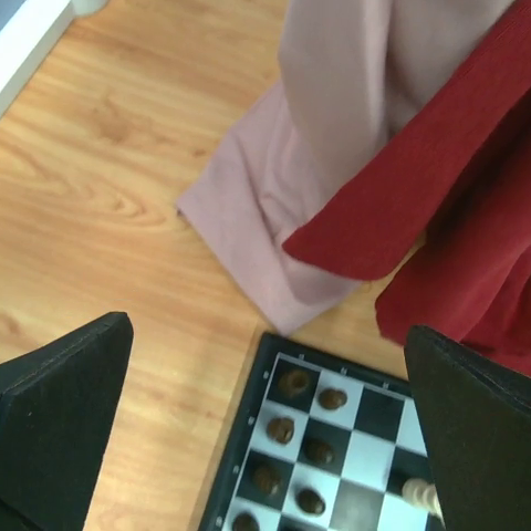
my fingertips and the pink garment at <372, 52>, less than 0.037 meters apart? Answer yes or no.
no
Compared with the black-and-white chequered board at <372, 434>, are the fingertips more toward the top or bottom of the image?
top
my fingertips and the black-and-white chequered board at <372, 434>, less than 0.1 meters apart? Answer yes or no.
no
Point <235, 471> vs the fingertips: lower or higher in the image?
lower
